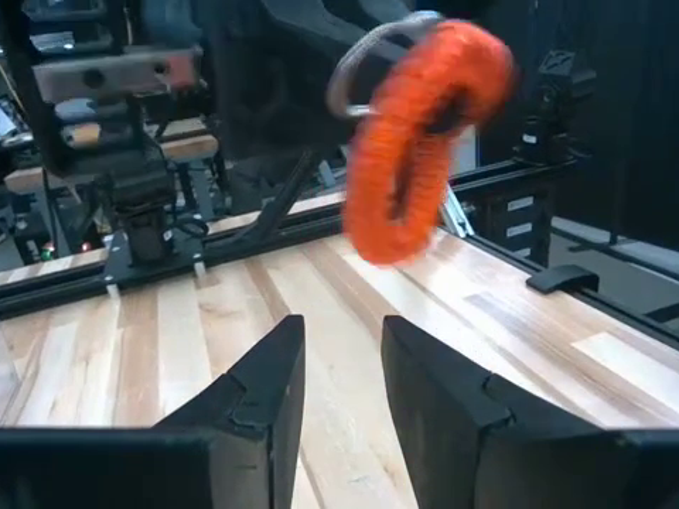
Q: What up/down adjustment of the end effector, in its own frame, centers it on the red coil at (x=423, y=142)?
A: According to the wrist camera, the red coil at (x=423, y=142) sits relative to the claw's center line at 45 mm up.
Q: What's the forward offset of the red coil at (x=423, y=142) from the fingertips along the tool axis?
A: To be level with the red coil at (x=423, y=142), the gripper must still advance 9 mm.
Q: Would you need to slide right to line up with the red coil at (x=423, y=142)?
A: Yes.
